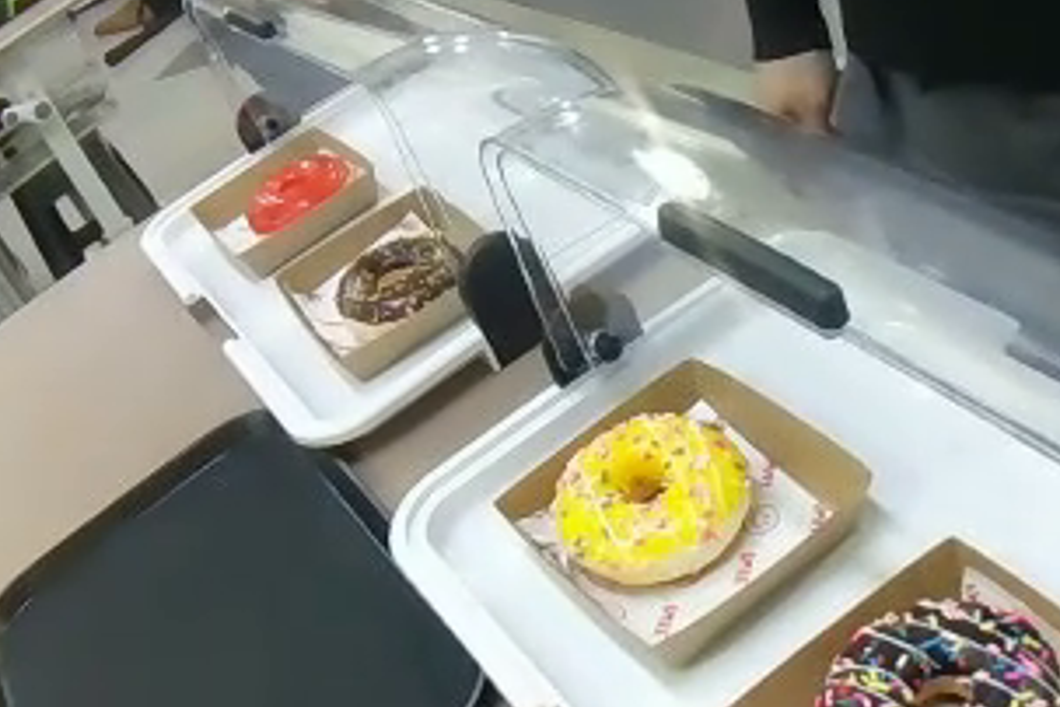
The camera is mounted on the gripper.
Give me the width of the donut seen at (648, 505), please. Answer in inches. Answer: 3.5
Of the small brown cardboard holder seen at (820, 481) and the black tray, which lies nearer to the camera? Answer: small brown cardboard holder
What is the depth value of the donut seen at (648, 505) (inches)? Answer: 22.7
